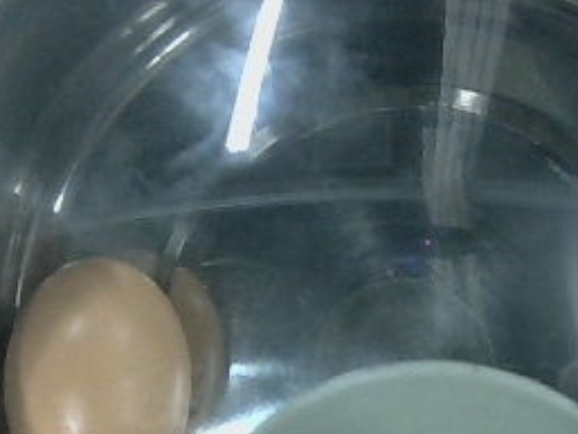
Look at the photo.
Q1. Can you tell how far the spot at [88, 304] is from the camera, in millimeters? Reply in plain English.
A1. In this image, the depth of the spot at [88, 304] is roughly 237mm.

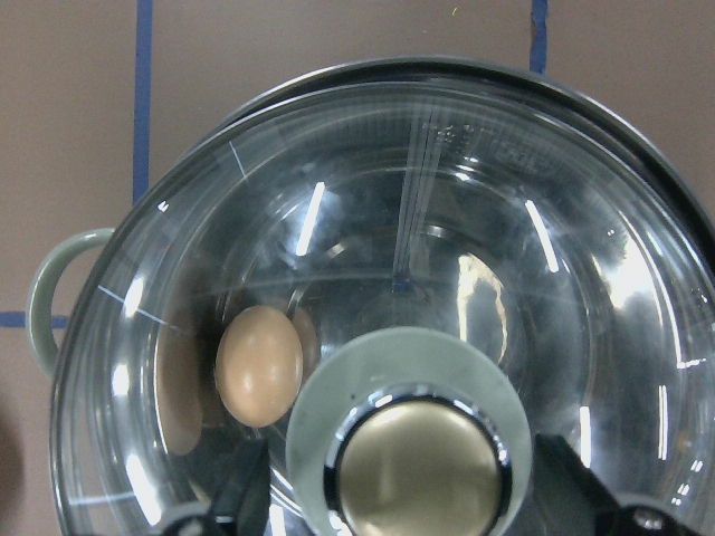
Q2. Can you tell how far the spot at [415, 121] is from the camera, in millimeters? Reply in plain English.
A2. In this image, the depth of the spot at [415, 121] is roughly 203mm.

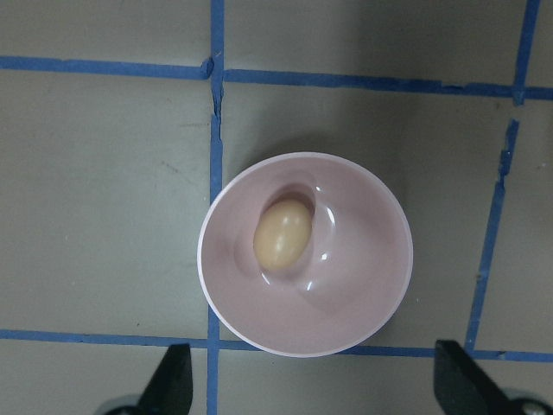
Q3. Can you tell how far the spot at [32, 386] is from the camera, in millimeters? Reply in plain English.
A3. In this image, the depth of the spot at [32, 386] is roughly 384mm.

